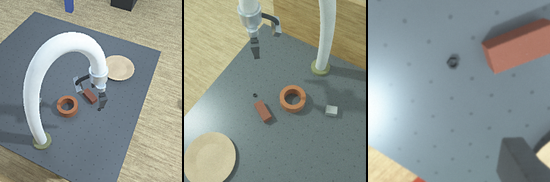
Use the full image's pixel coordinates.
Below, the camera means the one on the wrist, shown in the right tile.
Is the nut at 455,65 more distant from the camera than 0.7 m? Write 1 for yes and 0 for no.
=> 0
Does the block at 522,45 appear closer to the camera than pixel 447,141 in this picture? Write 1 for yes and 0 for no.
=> 1
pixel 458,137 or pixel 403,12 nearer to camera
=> Pixel 403,12
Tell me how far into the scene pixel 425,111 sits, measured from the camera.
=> 0.40 m
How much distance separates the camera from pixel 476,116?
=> 0.42 m
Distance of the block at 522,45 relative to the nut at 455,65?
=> 0.10 m
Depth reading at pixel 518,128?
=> 0.45 m
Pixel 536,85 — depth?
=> 0.41 m
